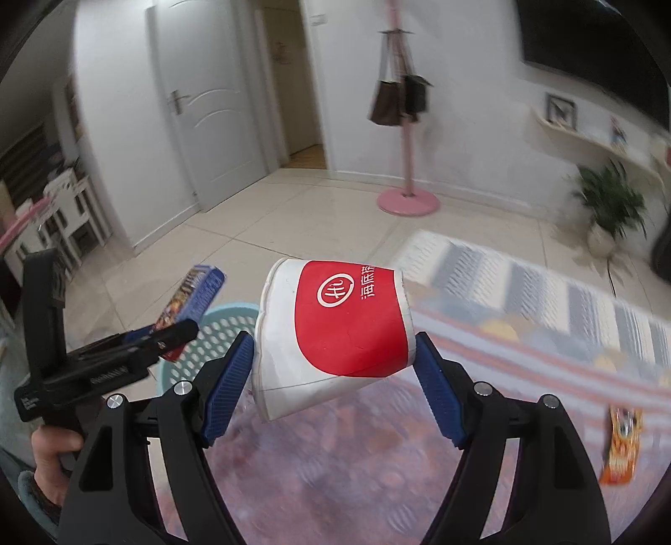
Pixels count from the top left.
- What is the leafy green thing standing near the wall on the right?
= a potted plant
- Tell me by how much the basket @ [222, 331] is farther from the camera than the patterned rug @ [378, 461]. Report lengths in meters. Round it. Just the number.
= 0.3
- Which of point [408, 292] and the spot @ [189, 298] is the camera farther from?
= point [408, 292]
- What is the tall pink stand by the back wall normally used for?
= hanging coats and bags
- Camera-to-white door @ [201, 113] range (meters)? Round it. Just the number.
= 1.5
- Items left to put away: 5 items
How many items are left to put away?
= 5 items
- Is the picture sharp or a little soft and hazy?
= a little soft and hazy
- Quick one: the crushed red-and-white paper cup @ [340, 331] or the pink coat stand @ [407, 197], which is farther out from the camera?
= pink coat stand
